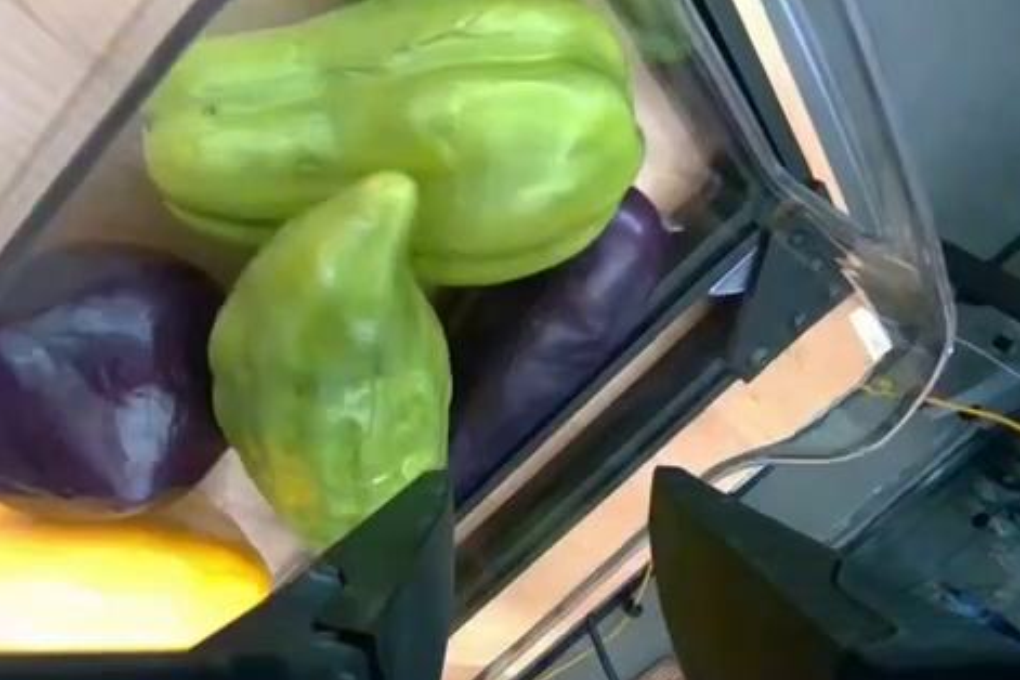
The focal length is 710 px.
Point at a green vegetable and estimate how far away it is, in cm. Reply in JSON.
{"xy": [325, 347], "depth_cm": 12.9}
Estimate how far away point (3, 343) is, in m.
0.136
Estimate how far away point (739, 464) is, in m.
0.366
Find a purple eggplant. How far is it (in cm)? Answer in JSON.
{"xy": [66, 403], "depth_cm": 14.1}
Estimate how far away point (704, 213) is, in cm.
23.1
